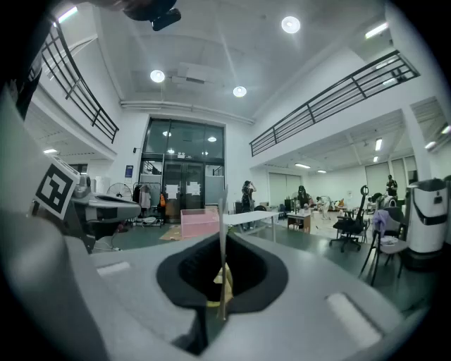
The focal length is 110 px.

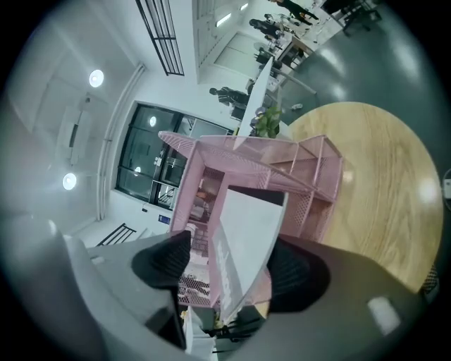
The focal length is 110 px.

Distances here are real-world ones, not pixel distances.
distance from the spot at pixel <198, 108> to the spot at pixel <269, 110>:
3.69 metres
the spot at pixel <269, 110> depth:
0.26 metres
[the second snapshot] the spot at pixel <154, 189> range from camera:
3.47 metres
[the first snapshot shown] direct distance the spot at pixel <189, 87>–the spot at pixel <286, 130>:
3.95 metres
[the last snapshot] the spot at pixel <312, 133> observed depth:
0.23 metres
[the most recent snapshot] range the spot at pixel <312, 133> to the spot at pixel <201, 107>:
3.79 metres
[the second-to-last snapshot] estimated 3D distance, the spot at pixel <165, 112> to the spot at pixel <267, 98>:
4.41 metres
